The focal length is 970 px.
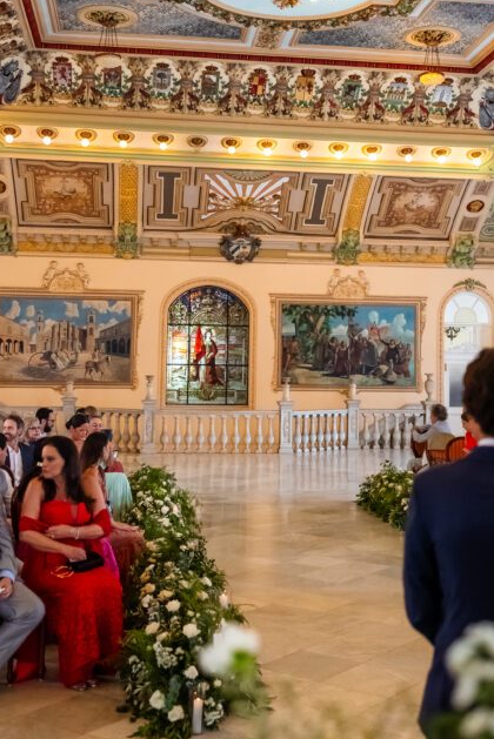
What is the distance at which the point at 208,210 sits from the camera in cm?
2176

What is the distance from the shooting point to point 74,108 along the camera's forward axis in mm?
17969

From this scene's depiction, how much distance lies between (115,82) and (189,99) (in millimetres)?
1399

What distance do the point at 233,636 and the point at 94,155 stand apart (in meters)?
18.3

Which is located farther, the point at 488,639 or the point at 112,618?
the point at 112,618

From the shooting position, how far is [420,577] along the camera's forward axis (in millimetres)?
2677

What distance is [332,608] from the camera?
7.97m

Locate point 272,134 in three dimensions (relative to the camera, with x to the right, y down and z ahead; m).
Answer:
(0.48, -4.52, 18.39)

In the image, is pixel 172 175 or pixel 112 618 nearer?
pixel 112 618

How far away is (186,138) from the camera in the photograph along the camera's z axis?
61.2 ft

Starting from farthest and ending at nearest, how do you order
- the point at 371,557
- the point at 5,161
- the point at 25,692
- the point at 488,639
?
1. the point at 5,161
2. the point at 371,557
3. the point at 25,692
4. the point at 488,639

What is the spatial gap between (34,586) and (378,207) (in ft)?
54.7

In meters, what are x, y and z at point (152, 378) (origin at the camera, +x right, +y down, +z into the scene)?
(-2.07, 0.19, 21.60)

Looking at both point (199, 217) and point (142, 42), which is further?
point (199, 217)

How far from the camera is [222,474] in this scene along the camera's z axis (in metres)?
16.9

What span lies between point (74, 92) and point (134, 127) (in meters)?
1.27

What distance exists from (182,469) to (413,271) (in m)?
8.51

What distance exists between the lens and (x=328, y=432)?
21.6 m

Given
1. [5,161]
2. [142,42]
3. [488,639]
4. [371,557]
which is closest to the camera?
[488,639]

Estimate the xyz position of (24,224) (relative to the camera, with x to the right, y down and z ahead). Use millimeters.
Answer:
(-4939, -3220, 21644)

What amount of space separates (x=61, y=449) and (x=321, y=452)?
14.7 metres

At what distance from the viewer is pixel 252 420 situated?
2094 cm

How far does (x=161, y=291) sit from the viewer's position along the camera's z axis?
73.3 feet
